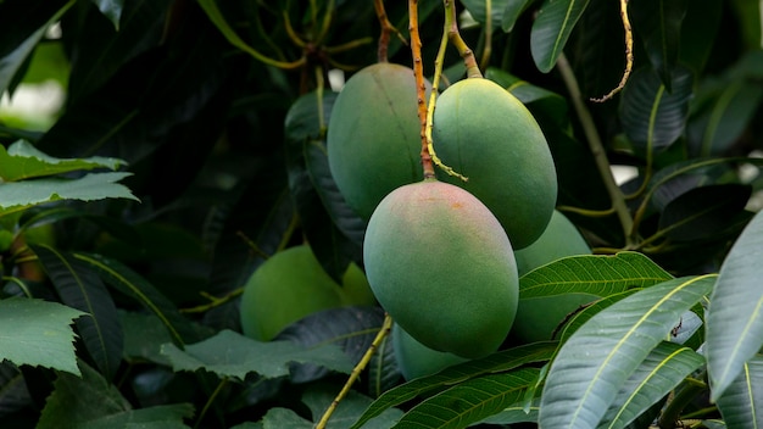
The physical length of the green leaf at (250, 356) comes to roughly 13 centimetres.
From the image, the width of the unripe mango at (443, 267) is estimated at 8 centimetres.
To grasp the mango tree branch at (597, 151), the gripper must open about 1 centimetre.
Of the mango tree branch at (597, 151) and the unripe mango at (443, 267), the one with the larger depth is the mango tree branch.
